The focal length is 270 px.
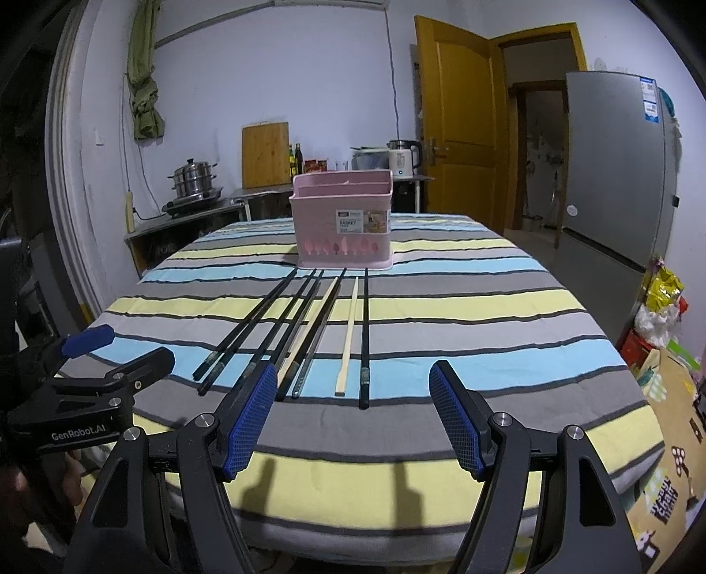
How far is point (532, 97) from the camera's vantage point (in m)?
2.144

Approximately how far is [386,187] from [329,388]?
0.961 ft

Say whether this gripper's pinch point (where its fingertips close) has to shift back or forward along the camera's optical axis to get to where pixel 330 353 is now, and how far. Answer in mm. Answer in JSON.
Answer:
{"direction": "forward", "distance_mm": 113}

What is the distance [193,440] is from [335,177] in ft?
1.421

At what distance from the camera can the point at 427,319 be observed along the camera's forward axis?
0.275 meters

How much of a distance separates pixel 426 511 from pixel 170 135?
209.9 cm

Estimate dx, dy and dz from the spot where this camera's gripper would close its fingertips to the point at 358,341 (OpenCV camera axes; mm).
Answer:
(6, 6, 125)

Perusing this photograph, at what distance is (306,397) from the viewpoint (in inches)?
7.83

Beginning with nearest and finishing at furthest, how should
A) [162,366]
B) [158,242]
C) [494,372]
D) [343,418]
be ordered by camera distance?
[162,366] → [343,418] → [494,372] → [158,242]

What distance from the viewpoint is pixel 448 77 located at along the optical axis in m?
1.299

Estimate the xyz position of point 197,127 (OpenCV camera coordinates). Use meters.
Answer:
(-1.029, -1.127, 1.338)

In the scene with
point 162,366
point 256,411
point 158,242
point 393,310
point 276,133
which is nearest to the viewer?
point 256,411

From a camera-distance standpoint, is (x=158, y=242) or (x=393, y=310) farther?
(x=158, y=242)

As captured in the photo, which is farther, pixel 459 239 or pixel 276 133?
pixel 276 133

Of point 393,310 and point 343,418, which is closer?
point 343,418

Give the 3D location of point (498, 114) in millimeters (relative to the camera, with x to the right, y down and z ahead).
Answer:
(1124, -1391, 1502)

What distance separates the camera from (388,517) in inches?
4.43

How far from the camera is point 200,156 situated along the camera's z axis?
143.8 centimetres

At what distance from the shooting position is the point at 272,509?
0.117 m

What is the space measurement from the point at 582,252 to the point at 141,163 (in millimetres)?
2500

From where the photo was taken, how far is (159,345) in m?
0.256

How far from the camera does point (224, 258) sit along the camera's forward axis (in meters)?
0.479

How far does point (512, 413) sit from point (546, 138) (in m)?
4.393

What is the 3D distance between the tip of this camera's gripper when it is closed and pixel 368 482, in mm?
75

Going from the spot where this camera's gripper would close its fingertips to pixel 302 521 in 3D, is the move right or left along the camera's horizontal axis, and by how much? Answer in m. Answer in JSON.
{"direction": "left", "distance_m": 0.028}

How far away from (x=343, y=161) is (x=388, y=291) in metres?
1.698

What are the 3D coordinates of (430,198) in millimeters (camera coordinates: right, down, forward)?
(528, -656, 1681)
